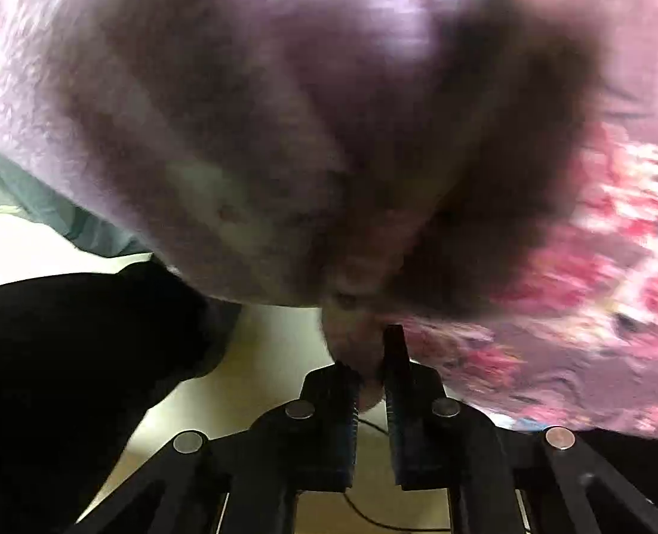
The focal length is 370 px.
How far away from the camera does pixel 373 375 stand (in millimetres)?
106

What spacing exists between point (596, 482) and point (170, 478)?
3.08 inches

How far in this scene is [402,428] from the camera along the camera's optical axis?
7.4cm

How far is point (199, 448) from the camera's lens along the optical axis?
64mm

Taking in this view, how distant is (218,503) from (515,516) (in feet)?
0.18

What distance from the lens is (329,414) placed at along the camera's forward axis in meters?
0.08

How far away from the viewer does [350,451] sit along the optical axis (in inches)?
2.79

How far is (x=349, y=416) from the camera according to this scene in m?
0.08

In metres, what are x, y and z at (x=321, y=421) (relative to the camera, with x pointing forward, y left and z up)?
(0.077, 0.002, -0.034)

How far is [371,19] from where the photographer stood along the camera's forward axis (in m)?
0.05

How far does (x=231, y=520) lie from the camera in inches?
1.89

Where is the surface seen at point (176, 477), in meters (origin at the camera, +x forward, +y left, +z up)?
(0.056, 0.029, -0.039)
